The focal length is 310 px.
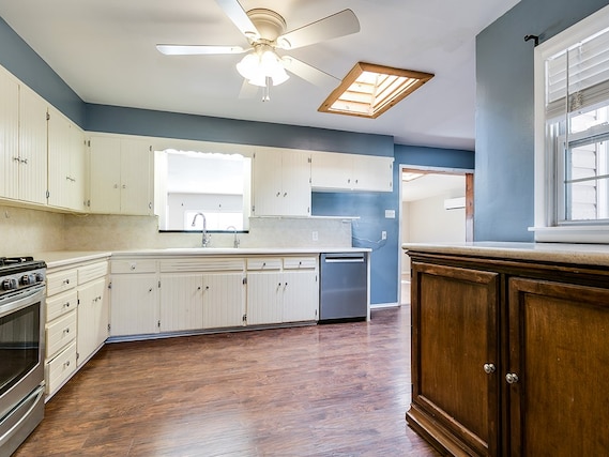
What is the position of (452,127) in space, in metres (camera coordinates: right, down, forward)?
(1.92, -1.30, 3.99)

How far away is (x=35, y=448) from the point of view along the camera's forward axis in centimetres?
158

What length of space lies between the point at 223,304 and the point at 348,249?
1.59 metres

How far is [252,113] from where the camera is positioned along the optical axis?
358 centimetres

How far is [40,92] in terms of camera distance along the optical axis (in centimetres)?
247

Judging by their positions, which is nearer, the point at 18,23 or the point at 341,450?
the point at 341,450

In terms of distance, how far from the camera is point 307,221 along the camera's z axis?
420 centimetres

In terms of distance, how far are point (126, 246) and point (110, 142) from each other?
1144 mm

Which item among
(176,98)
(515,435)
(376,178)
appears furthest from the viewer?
(376,178)

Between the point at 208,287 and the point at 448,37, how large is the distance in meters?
3.04

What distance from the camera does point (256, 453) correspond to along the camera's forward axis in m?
1.55

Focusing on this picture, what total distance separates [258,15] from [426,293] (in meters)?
1.89

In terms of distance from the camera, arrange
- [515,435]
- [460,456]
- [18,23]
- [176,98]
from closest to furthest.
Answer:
[515,435] < [460,456] < [18,23] < [176,98]

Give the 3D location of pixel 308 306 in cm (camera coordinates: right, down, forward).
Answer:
(5, 92, 363)

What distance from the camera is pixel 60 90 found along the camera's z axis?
9.17 feet

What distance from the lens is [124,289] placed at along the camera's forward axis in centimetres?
308

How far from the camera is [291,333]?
3393mm

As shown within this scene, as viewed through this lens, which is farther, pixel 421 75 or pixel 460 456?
pixel 421 75

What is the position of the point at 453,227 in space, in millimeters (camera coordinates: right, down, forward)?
(3639, -27, 7512)

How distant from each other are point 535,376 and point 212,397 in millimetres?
1834

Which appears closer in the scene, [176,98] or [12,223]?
[12,223]

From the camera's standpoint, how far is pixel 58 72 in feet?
8.83

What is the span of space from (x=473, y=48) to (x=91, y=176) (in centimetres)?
372
